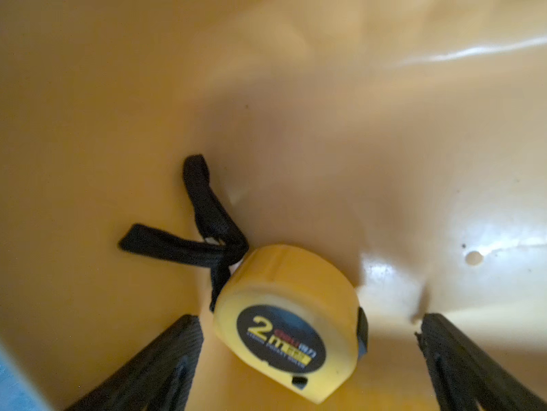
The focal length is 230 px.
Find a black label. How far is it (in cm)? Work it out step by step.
Pixel: (277, 336)
Endpoints: (241, 312), (320, 366)
Apparent span = √((320 − 241)² + (366 − 312)²) = 96 px
Real span ≈ 3.8 cm
Distance from the camera = focal length × real span ÷ apparent span = 230 × 3.8 ÷ 96 = 9.1 cm
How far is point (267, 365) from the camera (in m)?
0.099
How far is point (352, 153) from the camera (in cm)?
8.4
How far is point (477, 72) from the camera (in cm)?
6.8
